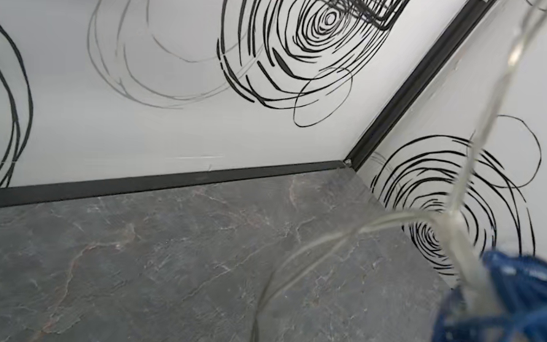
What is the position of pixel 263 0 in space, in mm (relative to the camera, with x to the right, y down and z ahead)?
(-10, -180, 448)

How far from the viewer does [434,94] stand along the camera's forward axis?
76.4 cm

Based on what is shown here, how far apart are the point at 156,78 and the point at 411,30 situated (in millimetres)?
434

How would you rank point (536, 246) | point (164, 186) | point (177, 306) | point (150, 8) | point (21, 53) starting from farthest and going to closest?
point (536, 246)
point (164, 186)
point (177, 306)
point (150, 8)
point (21, 53)

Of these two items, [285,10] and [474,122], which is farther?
[474,122]

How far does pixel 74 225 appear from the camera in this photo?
41.1 centimetres

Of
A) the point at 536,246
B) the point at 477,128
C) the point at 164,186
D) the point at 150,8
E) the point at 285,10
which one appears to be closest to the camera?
the point at 150,8

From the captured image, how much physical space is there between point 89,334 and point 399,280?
1.475 ft

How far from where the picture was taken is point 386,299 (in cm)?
58.9

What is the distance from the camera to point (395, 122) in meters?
0.81

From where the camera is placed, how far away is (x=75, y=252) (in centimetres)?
39.3

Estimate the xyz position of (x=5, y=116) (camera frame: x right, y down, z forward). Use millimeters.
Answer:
(-238, -48, 380)

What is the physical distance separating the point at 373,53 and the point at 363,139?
0.768 ft

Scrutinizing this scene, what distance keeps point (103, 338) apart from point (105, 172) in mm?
192

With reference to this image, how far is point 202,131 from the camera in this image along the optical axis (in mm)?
545

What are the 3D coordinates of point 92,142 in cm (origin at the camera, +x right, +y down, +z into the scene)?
(-19.3, -3.1, 45.4)

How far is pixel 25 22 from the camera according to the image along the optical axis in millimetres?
333

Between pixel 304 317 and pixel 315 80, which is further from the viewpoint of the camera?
pixel 315 80

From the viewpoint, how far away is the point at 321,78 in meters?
0.61

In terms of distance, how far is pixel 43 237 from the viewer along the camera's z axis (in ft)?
1.26

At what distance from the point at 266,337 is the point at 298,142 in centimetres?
33.9

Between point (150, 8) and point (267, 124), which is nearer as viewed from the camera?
point (150, 8)

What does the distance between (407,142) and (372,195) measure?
0.414 ft
